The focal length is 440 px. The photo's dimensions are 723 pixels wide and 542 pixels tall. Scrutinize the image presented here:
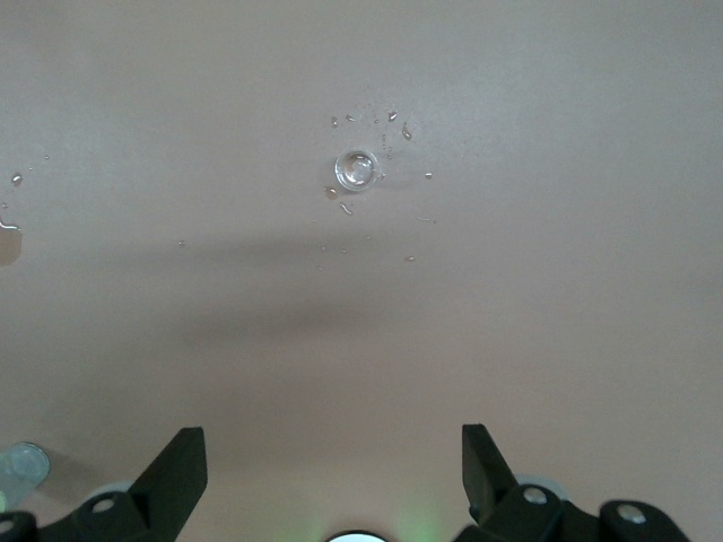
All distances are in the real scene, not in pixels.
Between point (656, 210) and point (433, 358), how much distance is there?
35.3cm

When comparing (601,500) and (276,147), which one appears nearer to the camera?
(276,147)

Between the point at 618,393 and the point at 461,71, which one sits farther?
the point at 618,393

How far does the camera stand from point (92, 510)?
0.334 ft

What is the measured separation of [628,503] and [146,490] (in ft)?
0.391

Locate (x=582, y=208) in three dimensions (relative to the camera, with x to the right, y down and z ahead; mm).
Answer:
(284, -84, 566)

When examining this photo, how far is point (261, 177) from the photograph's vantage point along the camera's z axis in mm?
573

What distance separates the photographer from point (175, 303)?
0.615 metres

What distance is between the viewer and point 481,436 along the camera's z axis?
5.29 inches

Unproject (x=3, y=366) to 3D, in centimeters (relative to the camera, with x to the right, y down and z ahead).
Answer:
(-53.8, 14.0, 64.6)

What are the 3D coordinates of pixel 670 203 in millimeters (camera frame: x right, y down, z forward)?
(396, -89, 560)

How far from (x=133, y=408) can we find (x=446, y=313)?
1.599ft

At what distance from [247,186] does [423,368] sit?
349 millimetres

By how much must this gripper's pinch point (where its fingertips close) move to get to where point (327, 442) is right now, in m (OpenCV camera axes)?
(-0.045, 0.195, 0.493)

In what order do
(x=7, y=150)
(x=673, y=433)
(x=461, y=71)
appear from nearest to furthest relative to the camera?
(x=461, y=71), (x=7, y=150), (x=673, y=433)

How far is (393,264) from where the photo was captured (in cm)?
59.3

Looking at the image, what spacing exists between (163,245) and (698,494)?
34.11 inches

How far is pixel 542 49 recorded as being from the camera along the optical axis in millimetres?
525

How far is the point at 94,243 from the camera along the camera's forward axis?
23.62 inches

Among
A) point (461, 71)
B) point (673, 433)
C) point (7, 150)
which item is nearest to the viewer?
point (461, 71)

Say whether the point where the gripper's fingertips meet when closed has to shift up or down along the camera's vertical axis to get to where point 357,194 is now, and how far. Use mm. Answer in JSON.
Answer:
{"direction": "up", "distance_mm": 162}

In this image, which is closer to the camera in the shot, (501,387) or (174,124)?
(174,124)

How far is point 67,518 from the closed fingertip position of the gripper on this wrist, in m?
0.085

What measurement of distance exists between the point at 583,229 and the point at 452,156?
0.654ft

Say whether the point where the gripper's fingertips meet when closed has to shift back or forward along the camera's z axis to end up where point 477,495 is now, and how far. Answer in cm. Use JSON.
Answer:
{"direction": "back", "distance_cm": 2.6}

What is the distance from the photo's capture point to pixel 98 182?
0.581 metres

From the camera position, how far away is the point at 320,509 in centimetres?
68.4
